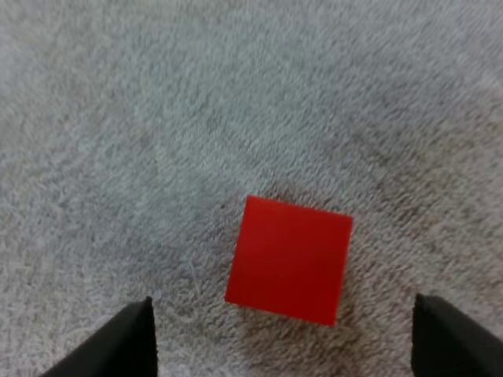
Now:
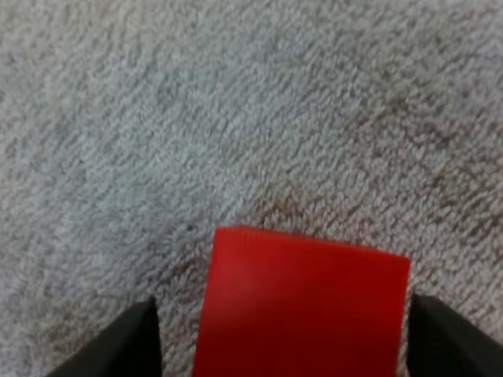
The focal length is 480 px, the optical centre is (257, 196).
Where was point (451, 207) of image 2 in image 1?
[387, 202]
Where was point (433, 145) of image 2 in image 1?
[377, 163]
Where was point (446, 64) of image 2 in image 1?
[388, 114]
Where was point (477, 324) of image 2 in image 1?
[401, 275]
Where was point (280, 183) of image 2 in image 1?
[282, 181]
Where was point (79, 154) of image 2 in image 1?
[154, 157]
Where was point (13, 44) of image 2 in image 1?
[114, 84]
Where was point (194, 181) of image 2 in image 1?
[227, 177]
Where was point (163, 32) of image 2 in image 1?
[213, 84]
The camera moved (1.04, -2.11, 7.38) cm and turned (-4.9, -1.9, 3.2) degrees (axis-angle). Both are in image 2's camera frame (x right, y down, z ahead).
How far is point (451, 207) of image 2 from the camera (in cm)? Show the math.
Match in image 1: (387, 202)
Lens distortion: small
Without the rotation = (387, 202) rotated by (4.9, 1.9, -3.2) degrees = (404, 153)
Parallax in y = 153 - 207 = -54 px
Pixels from centre = 153 - 196 = -43 px
Depth = (focal length × move down - pixels from centre × move ahead) / parallax = (480 × (-2.11) - (-43) × 7.38) / (-54) = (-1012.8 - (-317.34)) / (-54) = -695.46 / (-54) = 12.9 cm
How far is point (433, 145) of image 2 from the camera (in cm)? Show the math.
Match in image 1: (377, 163)
Lens distortion: small
Without the rotation = (377, 163) rotated by (4.9, 1.9, -3.2) degrees = (392, 114)
Parallax in x = 392 - 433 = -41 px
Pixels from centre = 392 - 257 = 135 px
Depth = (focal length × move right - pixels from centre × move ahead) / parallax = (480 × 1.04 - 135 × 7.38) / (-41) = (499.2 - 996.3) / (-41) = -497.1 / (-41) = 12.1 cm
